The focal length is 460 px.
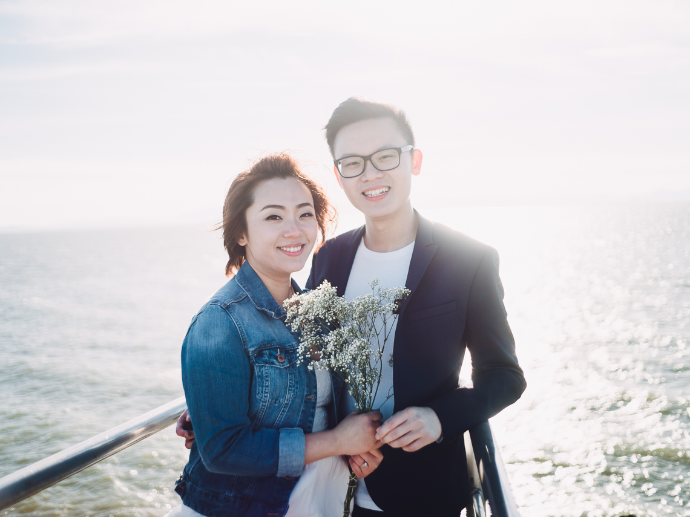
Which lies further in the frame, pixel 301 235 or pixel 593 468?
pixel 593 468

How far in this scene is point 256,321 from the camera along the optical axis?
7.97 ft

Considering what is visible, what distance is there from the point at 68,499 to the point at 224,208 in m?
13.2

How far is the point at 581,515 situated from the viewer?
1028 centimetres

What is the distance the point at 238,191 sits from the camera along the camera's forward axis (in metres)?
2.73

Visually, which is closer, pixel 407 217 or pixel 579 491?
pixel 407 217

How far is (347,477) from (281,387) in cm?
77

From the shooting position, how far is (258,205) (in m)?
2.70

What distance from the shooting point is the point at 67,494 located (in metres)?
12.4

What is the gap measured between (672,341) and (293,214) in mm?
24691

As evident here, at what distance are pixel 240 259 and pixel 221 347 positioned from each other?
2.78 feet

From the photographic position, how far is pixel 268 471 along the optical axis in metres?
2.20

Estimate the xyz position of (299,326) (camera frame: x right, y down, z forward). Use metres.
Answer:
(-0.25, 0.37, 2.51)

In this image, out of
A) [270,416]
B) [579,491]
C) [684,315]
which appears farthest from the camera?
[684,315]

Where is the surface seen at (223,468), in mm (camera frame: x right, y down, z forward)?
(-574, 987, 2154)

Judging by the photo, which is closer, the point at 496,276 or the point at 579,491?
the point at 496,276

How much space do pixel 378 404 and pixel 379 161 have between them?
157 cm

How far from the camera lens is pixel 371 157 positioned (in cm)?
303

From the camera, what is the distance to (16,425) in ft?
53.5

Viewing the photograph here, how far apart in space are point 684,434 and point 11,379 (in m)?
26.4

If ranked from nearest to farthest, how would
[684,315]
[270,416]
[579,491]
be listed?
[270,416]
[579,491]
[684,315]

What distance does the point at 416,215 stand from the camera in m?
3.30

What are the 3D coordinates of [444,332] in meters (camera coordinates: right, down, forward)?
(0.59, 0.44, 2.71)
